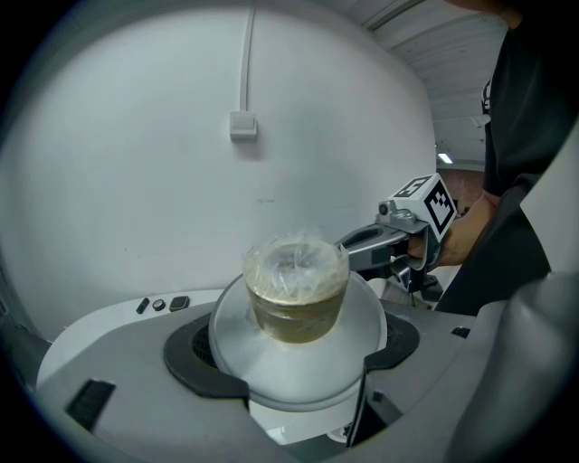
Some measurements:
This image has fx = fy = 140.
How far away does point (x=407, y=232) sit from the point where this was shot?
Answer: 13.8cm.
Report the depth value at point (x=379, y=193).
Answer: Estimated at 72.4cm.
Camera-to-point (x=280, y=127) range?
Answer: Maybe 44.3cm.
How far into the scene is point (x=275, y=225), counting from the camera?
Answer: The camera is 54.3cm from point (x=275, y=225).
